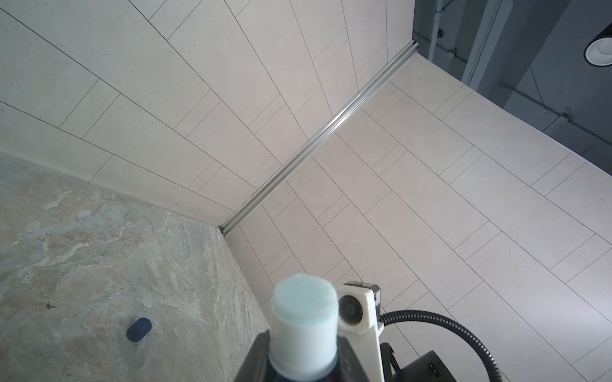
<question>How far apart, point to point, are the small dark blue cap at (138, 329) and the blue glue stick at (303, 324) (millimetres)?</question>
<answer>412 millimetres</answer>
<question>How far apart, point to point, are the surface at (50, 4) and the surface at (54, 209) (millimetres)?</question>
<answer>297 millimetres</answer>
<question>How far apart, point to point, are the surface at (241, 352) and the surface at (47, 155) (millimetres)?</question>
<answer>555 millimetres</answer>
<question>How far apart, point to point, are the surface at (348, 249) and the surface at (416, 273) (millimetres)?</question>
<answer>205 millimetres</answer>
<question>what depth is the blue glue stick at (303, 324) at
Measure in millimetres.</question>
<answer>69 millimetres</answer>
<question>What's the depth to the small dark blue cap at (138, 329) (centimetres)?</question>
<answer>34.4 centimetres</answer>
